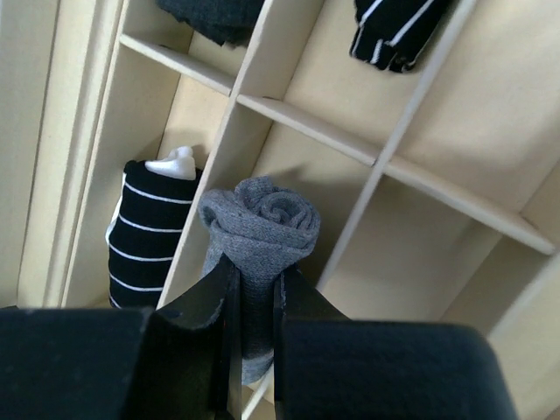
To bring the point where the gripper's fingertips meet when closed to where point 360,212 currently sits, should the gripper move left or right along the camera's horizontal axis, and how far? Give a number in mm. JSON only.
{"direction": "right", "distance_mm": 34}

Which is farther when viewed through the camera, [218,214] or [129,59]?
[129,59]

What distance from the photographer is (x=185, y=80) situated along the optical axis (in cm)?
18.0

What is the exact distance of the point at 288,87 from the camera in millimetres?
161

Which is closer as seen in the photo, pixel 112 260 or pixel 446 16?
pixel 446 16

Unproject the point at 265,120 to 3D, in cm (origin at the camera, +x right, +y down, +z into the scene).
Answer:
(-0.6, -4.3, 15.9)

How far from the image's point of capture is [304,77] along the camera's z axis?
0.514 feet

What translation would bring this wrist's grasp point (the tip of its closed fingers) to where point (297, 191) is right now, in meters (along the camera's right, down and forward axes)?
(0.015, -0.028, 0.022)

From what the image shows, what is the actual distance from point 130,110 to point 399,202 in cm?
13.3

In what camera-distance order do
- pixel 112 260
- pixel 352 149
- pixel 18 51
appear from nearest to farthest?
pixel 352 149 < pixel 18 51 < pixel 112 260

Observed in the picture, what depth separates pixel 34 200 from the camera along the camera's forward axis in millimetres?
175

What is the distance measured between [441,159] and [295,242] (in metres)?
0.076

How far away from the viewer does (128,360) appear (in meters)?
0.031

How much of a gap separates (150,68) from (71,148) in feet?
0.172

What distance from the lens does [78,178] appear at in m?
0.163

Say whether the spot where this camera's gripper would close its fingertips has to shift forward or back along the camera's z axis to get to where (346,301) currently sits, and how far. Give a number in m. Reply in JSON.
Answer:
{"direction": "forward", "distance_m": 0.024}

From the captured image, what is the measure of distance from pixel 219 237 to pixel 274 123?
0.246 ft

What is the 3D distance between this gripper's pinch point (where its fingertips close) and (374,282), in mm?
57

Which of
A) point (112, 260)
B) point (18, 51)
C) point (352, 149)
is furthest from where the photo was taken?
point (112, 260)

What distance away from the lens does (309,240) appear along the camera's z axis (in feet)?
0.388

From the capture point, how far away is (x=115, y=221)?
0.178 meters

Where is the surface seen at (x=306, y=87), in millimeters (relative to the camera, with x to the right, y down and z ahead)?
(13, -57, 157)

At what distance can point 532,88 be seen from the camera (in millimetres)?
126

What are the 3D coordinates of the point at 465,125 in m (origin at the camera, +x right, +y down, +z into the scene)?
(0.075, -0.035, 0.136)

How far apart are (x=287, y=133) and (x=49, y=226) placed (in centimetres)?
13.2

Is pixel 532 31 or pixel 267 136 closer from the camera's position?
pixel 532 31

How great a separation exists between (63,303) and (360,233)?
0.170m
